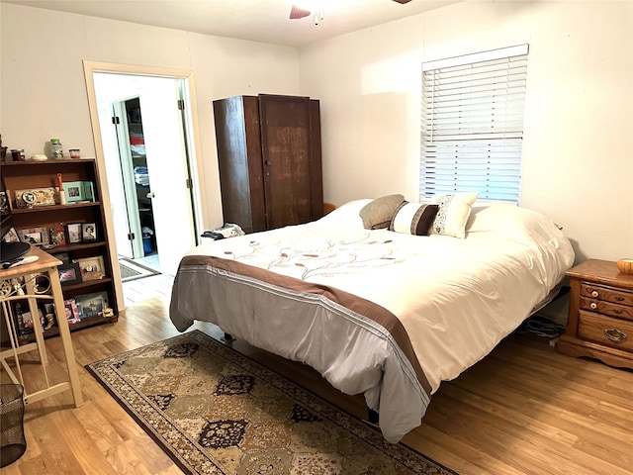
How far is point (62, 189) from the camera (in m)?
3.379
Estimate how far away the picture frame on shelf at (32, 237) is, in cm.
335.8
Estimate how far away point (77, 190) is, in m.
3.543
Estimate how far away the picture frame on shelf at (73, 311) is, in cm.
349.0
